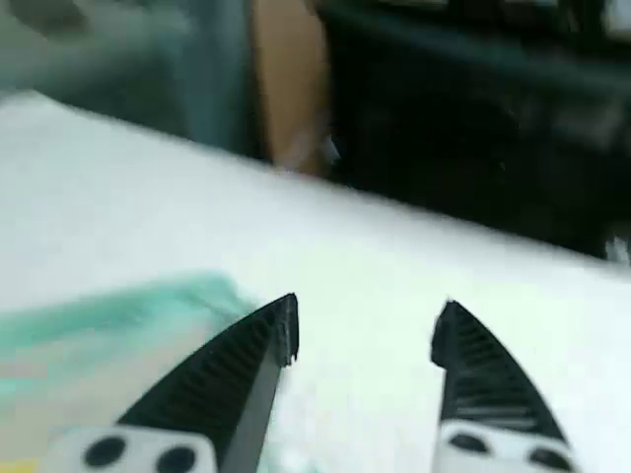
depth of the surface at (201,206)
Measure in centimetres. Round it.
48 centimetres
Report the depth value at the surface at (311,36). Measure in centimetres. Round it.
119 centimetres
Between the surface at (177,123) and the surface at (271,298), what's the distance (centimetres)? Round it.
69 centimetres
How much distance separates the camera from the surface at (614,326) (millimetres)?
386 millimetres
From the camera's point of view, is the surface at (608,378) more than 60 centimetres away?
no
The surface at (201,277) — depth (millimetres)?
411 millimetres
